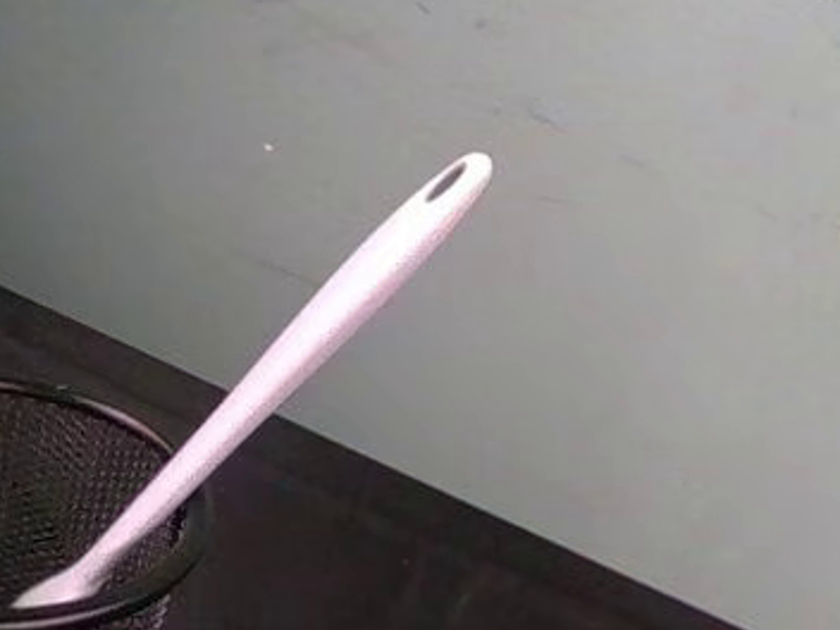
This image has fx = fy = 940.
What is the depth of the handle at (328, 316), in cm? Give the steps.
True span ≈ 13.1 cm
Opposite edges: (77, 568), (487, 158)
Apparent span = √((487 − 77)² + (568 − 158)²) = 580 px
Distance from the camera = focal length × true span ÷ apparent span = 940 × 13.1 ÷ 580 = 21.2 cm
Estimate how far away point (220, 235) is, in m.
0.784
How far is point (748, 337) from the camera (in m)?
0.683
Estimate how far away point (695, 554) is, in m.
0.757
